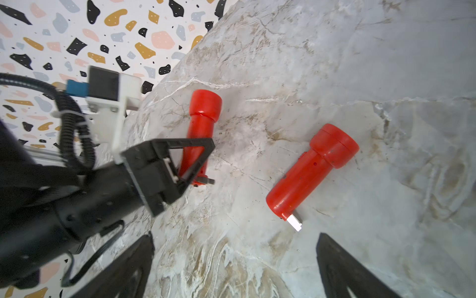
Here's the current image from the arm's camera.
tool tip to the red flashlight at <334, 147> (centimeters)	14.7
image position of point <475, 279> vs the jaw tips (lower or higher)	lower
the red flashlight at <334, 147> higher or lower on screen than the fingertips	higher
